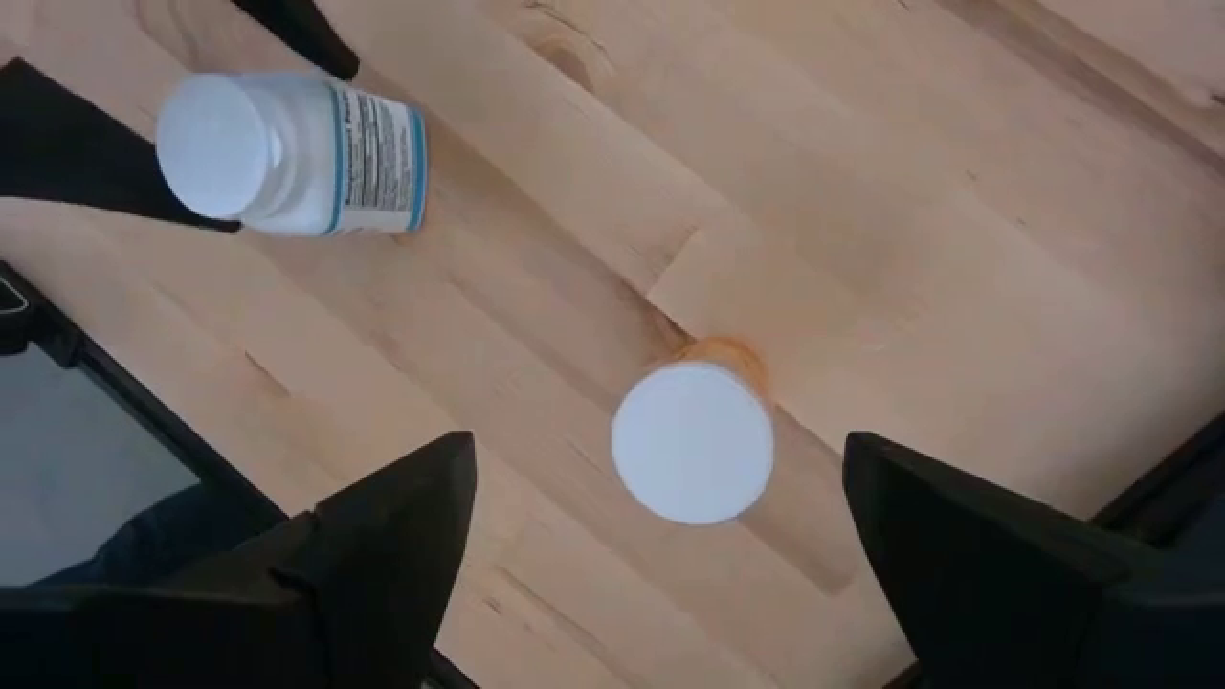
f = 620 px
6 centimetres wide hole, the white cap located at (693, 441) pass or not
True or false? True.
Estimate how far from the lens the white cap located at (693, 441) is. Around 0.168 metres.
